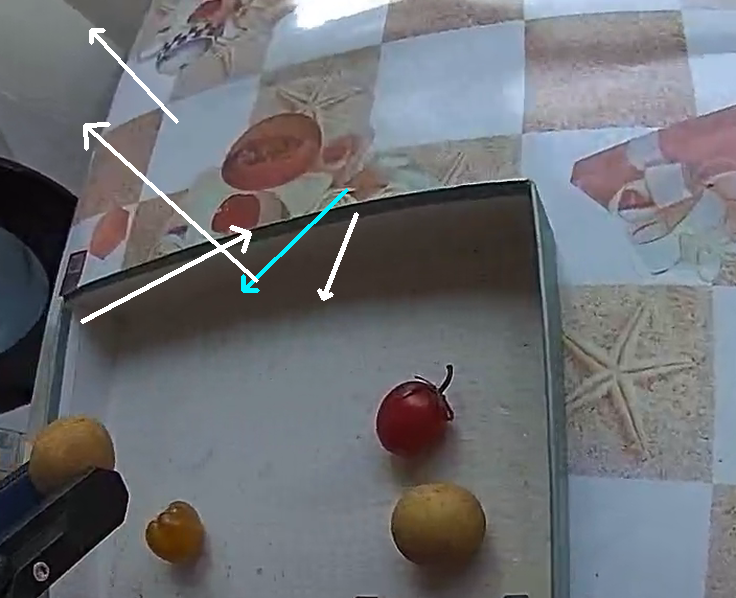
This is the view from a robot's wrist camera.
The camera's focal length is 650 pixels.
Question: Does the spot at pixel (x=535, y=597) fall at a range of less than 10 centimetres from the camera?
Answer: no

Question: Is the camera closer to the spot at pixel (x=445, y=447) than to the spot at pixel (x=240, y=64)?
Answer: yes

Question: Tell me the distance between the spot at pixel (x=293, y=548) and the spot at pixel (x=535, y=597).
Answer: 8.8 centimetres

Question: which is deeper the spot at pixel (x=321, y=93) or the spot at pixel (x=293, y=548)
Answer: the spot at pixel (x=321, y=93)

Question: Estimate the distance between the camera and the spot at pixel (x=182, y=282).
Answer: 26.4 centimetres

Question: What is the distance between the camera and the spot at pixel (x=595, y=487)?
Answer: 18.1 centimetres

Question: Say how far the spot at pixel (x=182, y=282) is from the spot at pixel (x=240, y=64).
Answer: 14.0 centimetres

